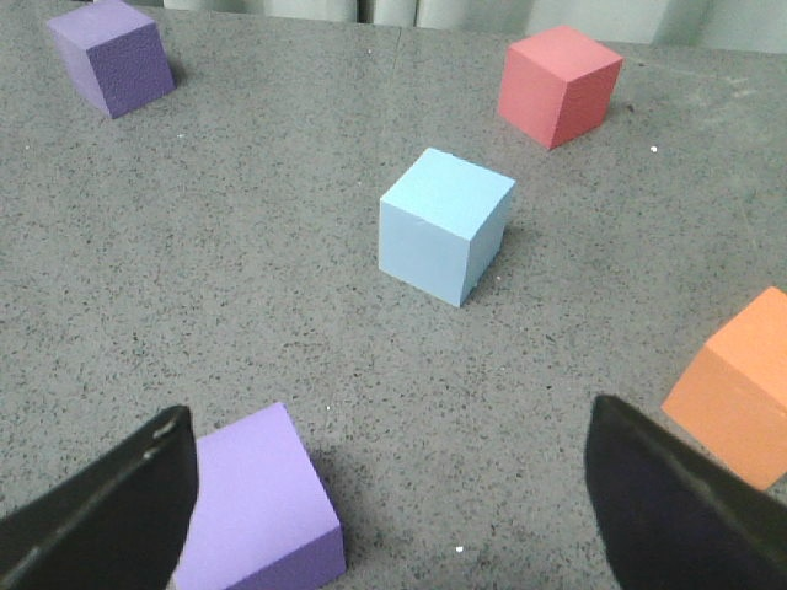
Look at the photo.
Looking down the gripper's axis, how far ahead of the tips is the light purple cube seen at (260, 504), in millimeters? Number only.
92
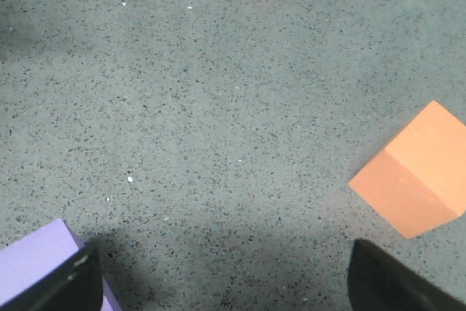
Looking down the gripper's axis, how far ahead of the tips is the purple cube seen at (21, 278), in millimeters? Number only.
63
